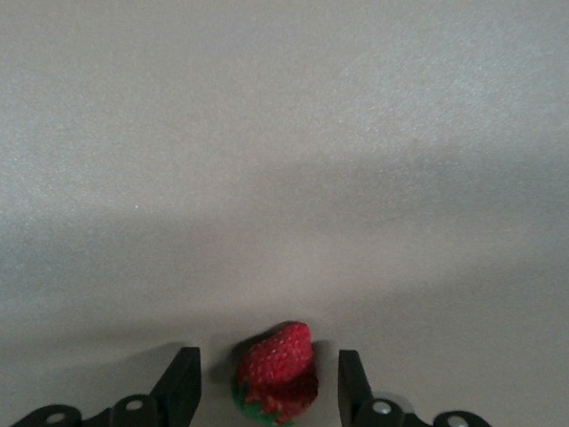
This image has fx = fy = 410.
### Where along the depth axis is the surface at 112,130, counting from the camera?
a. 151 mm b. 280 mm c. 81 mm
a.

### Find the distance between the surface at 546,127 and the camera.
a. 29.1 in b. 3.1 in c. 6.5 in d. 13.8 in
c.

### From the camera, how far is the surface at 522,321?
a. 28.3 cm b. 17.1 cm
b.

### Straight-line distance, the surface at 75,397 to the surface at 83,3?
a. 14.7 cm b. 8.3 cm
a.

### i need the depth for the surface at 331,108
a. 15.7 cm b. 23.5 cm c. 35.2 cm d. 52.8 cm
a.

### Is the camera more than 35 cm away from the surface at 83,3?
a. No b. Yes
a.

